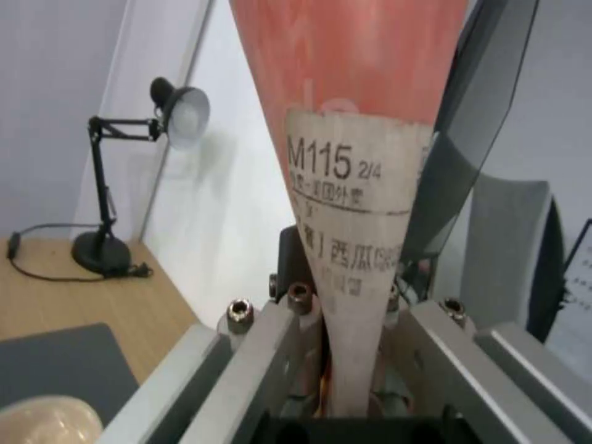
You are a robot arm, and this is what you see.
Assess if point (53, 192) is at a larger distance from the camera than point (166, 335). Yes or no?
Yes.
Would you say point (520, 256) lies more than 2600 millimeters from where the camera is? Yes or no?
No.
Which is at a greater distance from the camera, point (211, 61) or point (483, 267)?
Point (483, 267) is deeper.
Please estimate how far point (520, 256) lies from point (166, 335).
I get 1277 millimeters.
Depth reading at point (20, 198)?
About 1064 millimeters from the camera.
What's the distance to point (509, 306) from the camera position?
Looks like 1209 millimeters.
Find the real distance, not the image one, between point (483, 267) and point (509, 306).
roughly 209 millimeters
